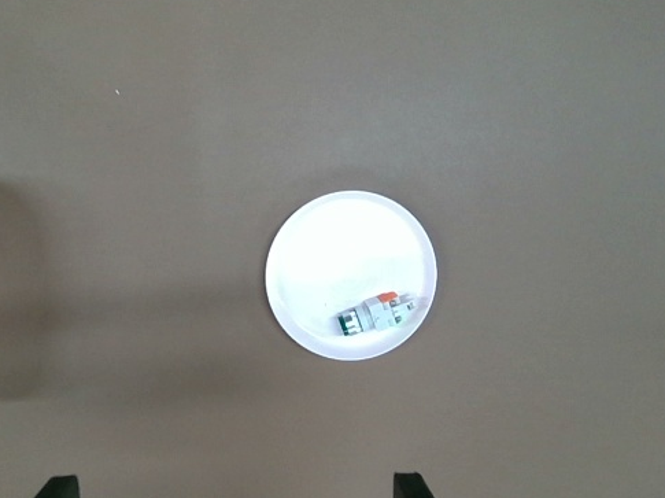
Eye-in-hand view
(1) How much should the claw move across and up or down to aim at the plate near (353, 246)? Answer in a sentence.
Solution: For a straight-on approach to the plate, shift the end effector 104 millimetres right and 57 millimetres up.
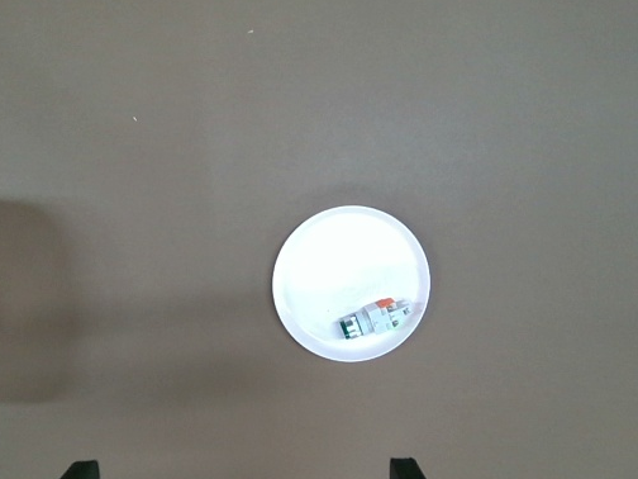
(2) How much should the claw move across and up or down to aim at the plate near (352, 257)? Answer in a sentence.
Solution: For a straight-on approach to the plate, shift the end effector 105 millimetres right and 47 millimetres up.
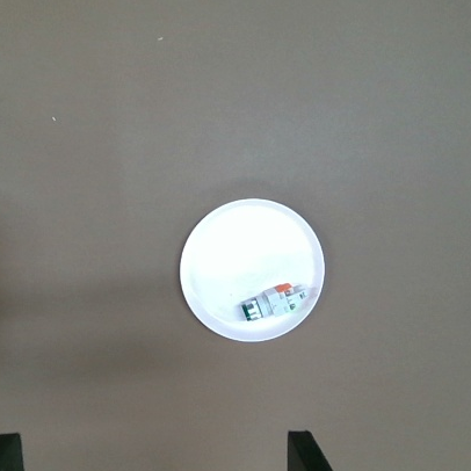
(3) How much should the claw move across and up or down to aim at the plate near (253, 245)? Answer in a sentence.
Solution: For a straight-on approach to the plate, shift the end effector 105 millimetres right and 50 millimetres up.
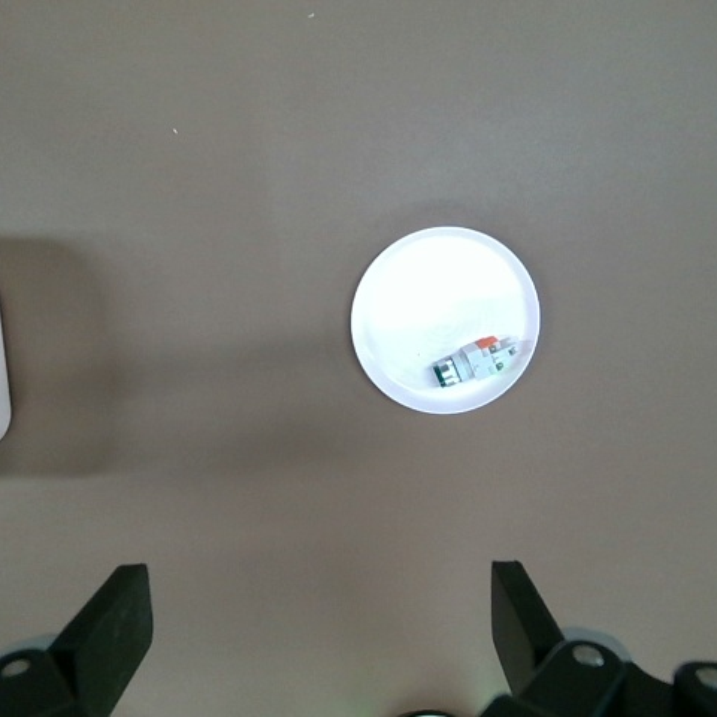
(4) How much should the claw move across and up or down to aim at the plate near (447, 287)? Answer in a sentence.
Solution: For a straight-on approach to the plate, shift the end effector 103 millimetres right and 84 millimetres up.
